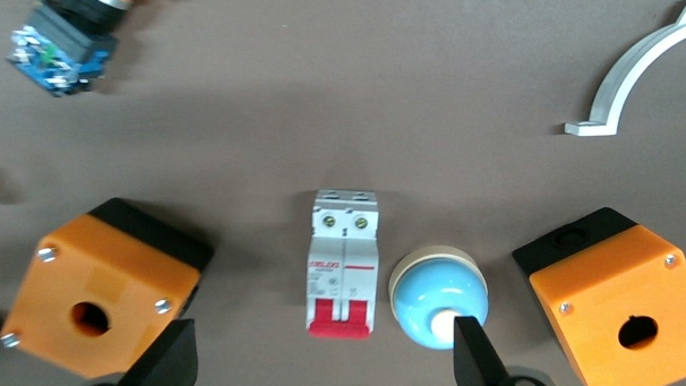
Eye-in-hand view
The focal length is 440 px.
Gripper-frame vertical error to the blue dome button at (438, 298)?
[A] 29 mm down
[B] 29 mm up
A
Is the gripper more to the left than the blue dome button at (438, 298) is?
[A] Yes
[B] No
A
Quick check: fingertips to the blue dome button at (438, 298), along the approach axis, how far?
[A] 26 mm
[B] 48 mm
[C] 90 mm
C
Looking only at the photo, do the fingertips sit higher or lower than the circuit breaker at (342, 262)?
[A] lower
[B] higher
A
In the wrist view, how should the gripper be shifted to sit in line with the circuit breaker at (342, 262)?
6 mm to the right, 4 mm up
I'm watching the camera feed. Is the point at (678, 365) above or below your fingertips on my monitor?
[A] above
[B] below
B
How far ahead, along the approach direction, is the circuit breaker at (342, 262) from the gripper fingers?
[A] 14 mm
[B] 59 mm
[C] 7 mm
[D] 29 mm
B
